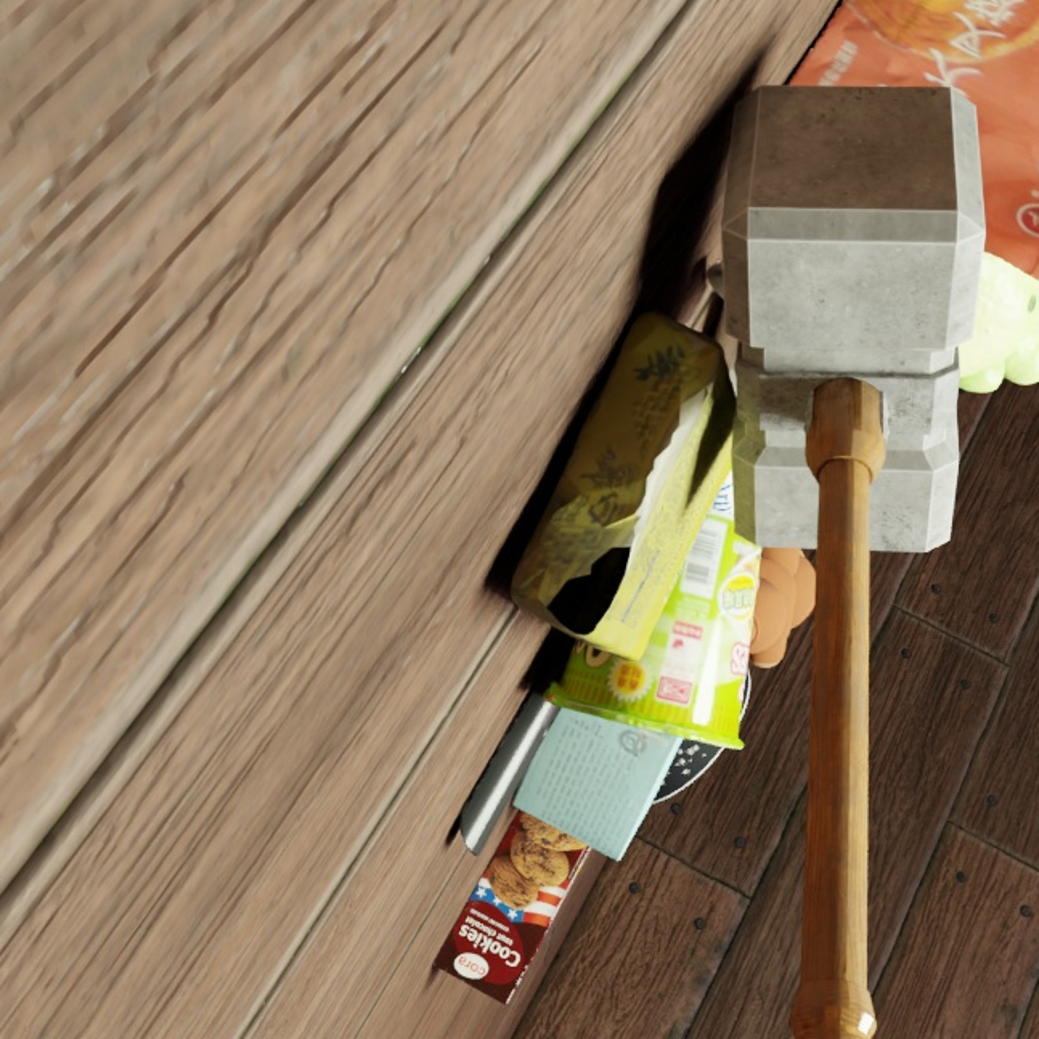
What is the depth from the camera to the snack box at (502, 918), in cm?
94.3
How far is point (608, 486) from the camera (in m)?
0.572
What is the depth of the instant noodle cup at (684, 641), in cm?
72.0
